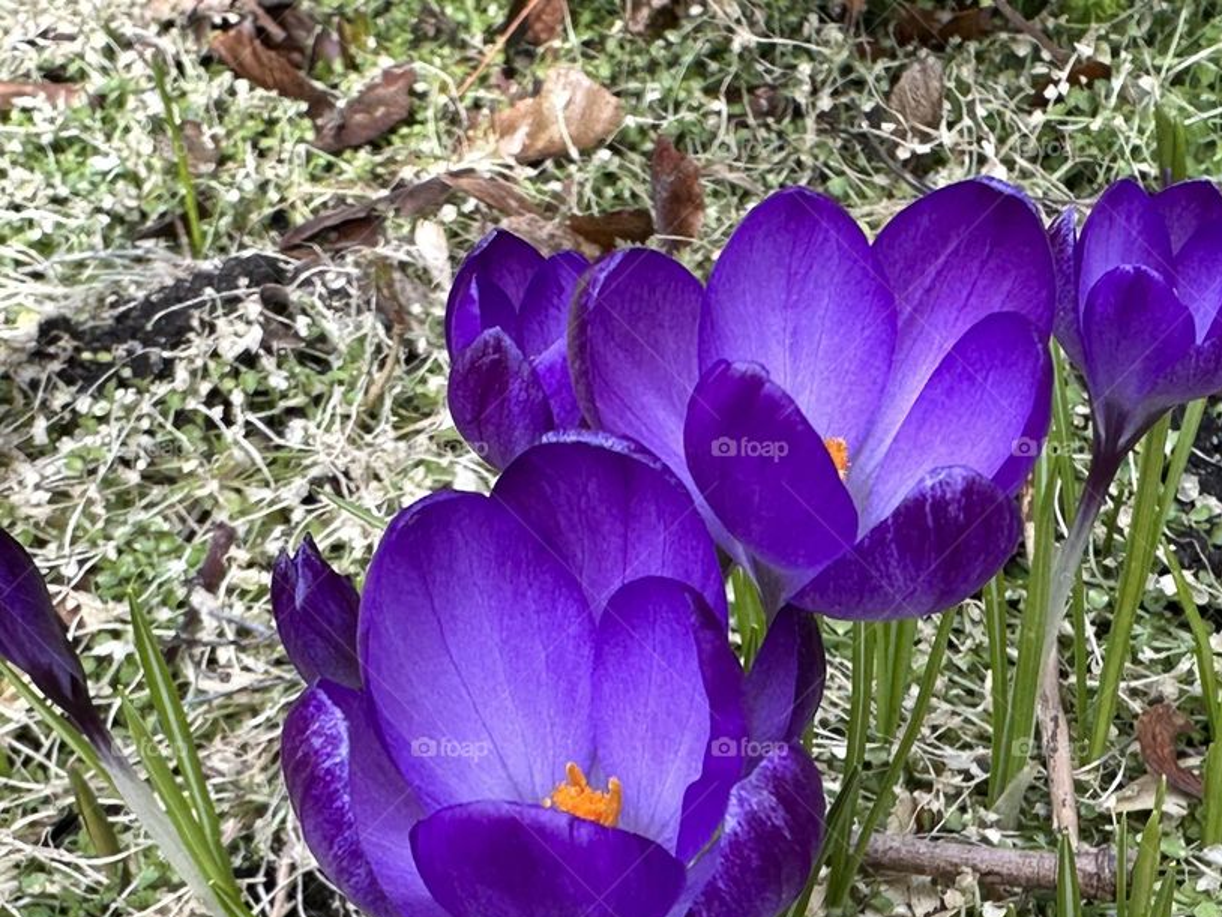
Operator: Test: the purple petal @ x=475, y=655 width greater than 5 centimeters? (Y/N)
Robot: N
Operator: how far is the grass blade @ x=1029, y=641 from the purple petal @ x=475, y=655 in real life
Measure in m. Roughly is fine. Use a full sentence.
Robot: The direct distance between the purple petal @ x=475, y=655 and the grass blade @ x=1029, y=641 works out to 0.10 meters.
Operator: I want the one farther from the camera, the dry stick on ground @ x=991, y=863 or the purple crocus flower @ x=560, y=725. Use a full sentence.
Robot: Between the dry stick on ground @ x=991, y=863 and the purple crocus flower @ x=560, y=725, the more distant from the lens is the dry stick on ground.
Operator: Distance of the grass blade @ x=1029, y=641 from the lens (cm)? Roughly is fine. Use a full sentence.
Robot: Seen from the camera, the grass blade @ x=1029, y=641 lies at a depth of 30 centimeters.
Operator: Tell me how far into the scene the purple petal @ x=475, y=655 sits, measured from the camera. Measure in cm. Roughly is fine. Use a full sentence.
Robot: Relative to the camera, the purple petal @ x=475, y=655 sits at a depth of 23 centimeters.
